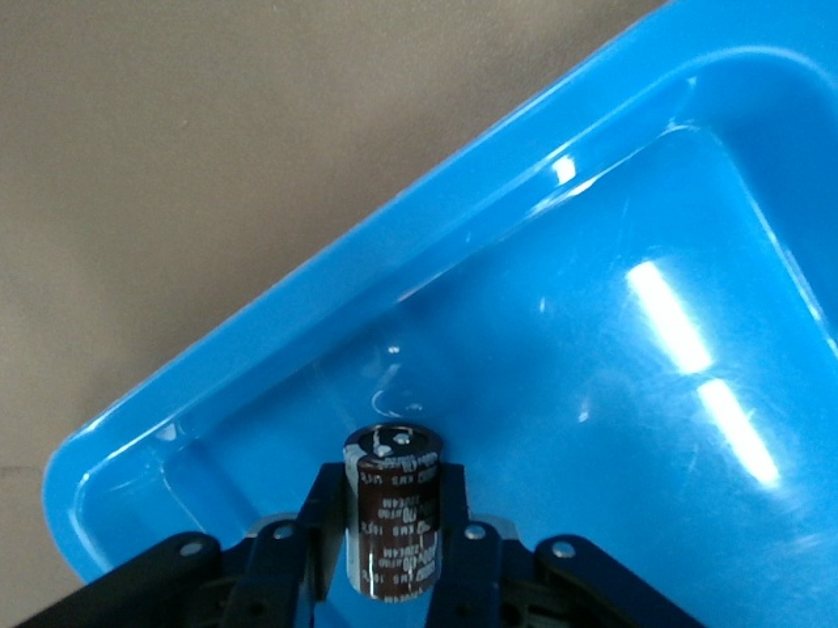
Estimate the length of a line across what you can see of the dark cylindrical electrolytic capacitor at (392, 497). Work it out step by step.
True span ≈ 5.3 cm
Opposite edges: (392, 423), (392, 602)
Apparent span = 602 − 423 = 179 px
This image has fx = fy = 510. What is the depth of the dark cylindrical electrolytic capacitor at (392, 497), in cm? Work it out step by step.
Distance from the camera = focal length × true span / apparent span = 510 × 5.3 / 179 = 15.1 cm
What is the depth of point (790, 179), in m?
0.122
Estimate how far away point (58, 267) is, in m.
0.172
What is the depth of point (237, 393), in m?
0.163
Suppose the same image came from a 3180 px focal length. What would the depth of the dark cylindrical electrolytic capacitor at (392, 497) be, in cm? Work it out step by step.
Distance from the camera = focal length × true span / apparent span = 3180 × 5.3 / 179 = 94.2 cm
